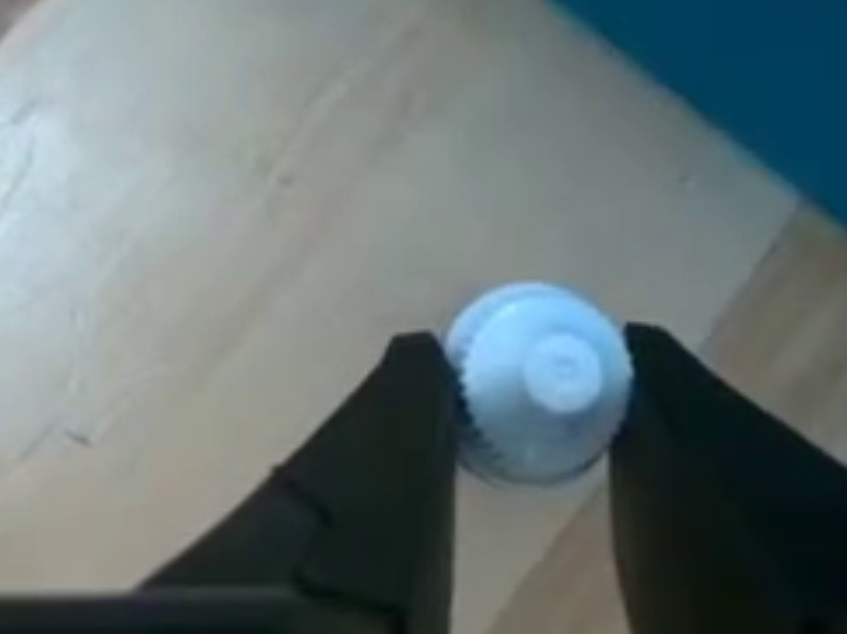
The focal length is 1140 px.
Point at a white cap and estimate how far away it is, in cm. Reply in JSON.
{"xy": [537, 345], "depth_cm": 9.8}
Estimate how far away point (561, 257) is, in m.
0.141
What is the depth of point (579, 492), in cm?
13.6
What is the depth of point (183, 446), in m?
0.131
